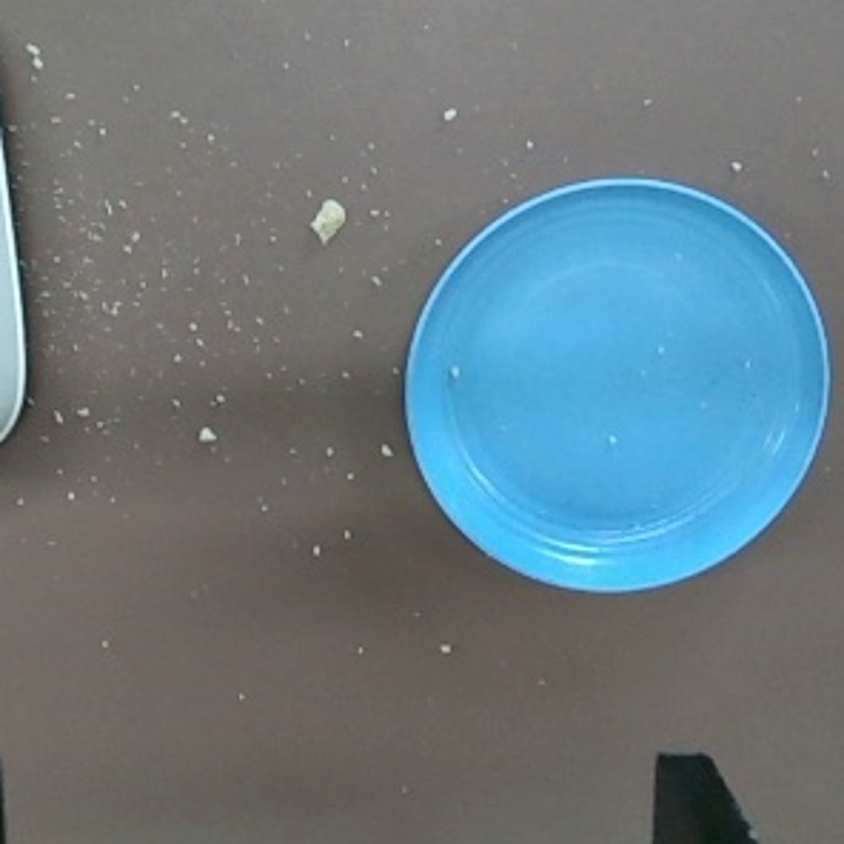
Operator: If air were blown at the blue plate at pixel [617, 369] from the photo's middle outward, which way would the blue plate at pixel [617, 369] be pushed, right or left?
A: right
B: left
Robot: A
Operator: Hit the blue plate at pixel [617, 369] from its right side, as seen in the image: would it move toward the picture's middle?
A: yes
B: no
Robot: A
